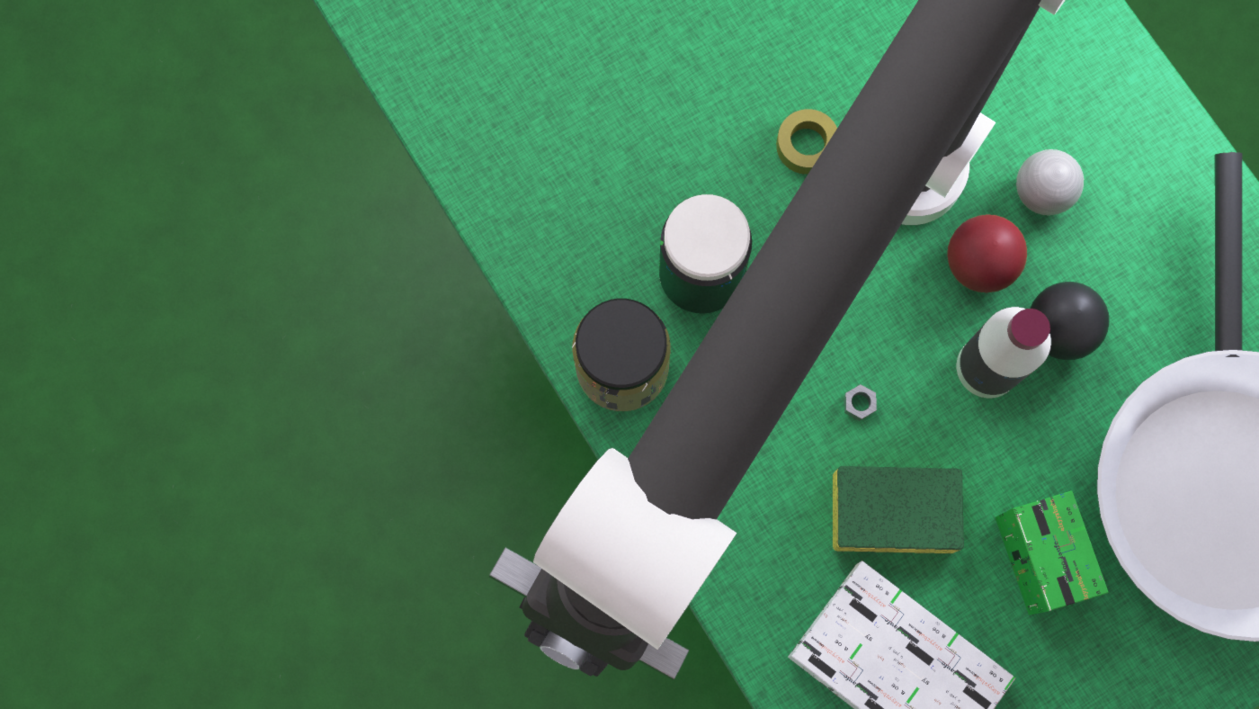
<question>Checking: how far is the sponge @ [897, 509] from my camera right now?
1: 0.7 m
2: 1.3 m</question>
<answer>2</answer>
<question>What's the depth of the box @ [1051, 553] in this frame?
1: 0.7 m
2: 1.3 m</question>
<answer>2</answer>
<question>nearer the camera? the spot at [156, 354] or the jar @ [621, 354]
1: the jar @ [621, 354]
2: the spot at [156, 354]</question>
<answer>1</answer>
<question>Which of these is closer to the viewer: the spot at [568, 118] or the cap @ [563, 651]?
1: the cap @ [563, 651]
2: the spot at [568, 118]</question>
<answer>1</answer>
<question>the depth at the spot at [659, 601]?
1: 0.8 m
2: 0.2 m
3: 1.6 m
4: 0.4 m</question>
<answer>1</answer>
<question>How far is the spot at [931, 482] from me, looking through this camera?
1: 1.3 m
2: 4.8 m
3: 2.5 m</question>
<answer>1</answer>
